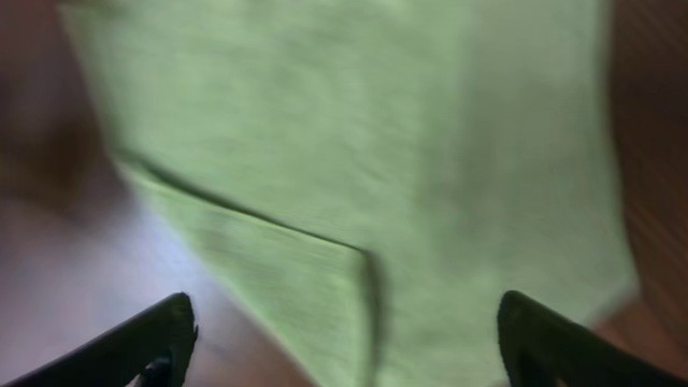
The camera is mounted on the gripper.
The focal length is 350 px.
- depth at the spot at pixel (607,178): 21.8cm
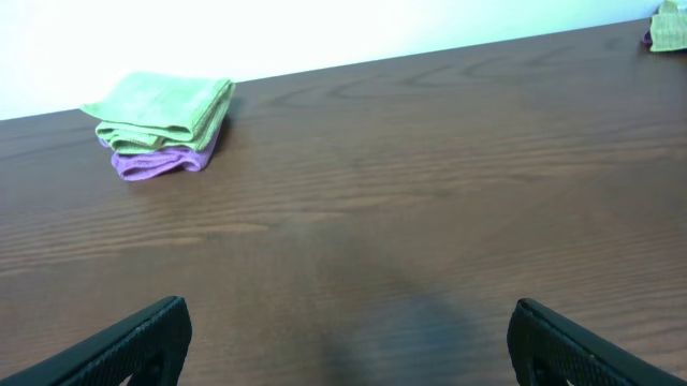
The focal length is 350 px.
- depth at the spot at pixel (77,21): 51.5cm
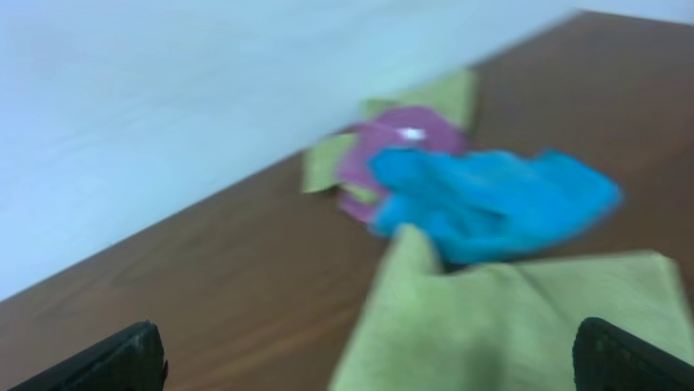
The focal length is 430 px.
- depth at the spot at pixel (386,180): 43.1cm
